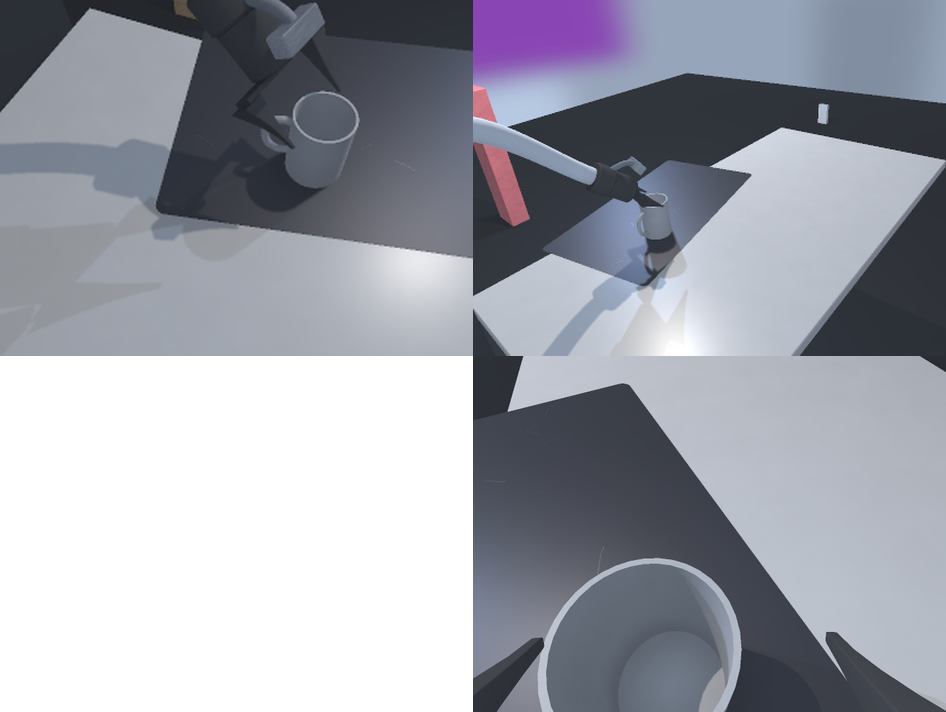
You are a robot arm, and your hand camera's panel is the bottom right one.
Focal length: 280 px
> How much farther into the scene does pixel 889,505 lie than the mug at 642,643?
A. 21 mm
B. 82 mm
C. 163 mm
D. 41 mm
B
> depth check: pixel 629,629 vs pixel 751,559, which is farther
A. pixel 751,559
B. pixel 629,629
A
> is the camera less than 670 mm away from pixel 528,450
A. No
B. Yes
B
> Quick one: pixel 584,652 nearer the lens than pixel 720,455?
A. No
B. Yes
B
